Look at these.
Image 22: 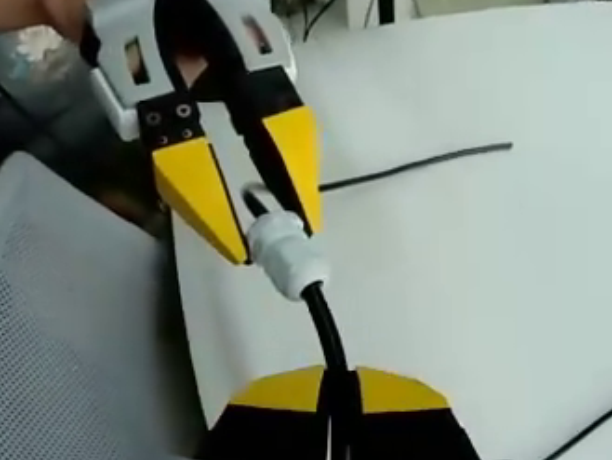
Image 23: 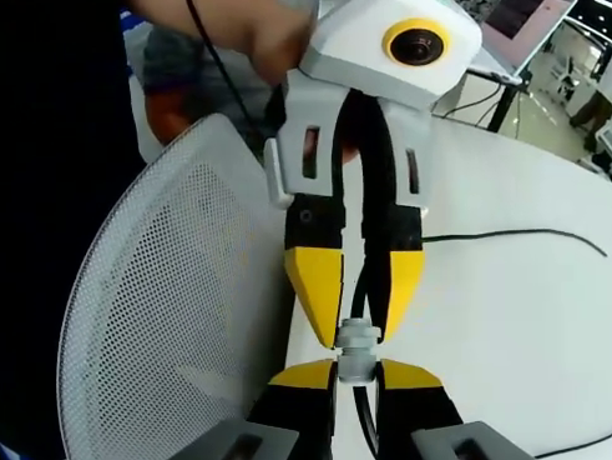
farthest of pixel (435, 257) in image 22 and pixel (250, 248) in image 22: Pixel (435, 257) in image 22
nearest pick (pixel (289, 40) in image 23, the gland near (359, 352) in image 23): The gland near (359, 352) in image 23
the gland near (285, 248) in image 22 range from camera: 13 centimeters
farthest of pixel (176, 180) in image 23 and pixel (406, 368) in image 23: Pixel (176, 180) in image 23
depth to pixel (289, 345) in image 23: 25 centimeters
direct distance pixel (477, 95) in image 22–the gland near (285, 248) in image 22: 42 centimeters
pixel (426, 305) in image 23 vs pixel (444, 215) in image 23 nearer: Pixel (426, 305) in image 23
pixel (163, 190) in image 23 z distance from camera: 21 centimeters
